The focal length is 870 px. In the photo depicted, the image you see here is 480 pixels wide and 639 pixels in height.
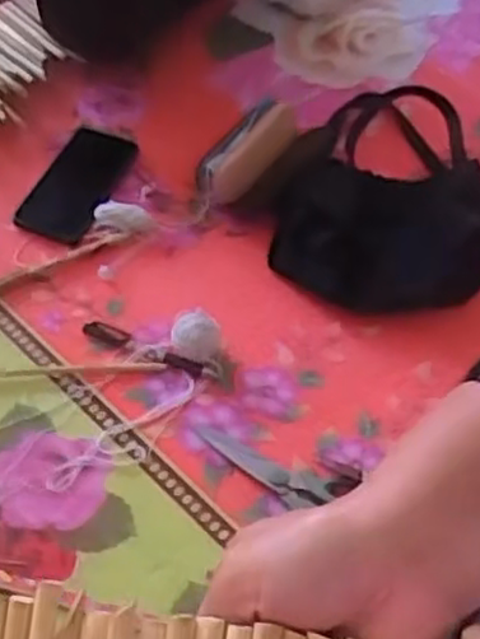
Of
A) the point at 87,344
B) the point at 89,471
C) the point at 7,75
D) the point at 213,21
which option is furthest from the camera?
the point at 213,21

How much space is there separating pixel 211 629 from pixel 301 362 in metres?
0.547

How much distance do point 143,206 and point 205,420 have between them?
0.827 feet

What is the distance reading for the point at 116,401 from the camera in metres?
0.802

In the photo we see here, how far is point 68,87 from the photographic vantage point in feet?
3.356

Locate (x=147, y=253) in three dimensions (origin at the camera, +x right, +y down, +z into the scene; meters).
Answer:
(-0.097, -0.066, 0.897)

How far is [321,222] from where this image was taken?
34.47 inches

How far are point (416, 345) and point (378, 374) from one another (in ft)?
0.166

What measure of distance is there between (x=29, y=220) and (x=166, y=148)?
19.1 centimetres

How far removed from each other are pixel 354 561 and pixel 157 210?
672mm

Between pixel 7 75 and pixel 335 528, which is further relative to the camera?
pixel 7 75

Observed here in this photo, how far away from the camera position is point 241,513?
74.0 cm

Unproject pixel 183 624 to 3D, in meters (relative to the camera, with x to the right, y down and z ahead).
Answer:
(-0.021, 0.112, 0.313)

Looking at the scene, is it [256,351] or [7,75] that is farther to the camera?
[7,75]

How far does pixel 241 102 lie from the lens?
1.064 m

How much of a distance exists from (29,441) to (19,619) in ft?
1.503

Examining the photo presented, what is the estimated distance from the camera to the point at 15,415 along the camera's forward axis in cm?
77.3

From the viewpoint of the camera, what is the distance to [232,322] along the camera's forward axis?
87.2cm

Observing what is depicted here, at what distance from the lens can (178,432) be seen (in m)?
0.778

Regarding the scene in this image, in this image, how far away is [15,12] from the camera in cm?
108.0

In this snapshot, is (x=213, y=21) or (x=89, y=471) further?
(x=213, y=21)

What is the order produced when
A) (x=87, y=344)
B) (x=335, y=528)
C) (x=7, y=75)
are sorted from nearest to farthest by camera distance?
(x=335, y=528), (x=87, y=344), (x=7, y=75)

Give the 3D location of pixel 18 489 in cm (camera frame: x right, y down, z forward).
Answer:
(-19.1, 14.7, 73.0)
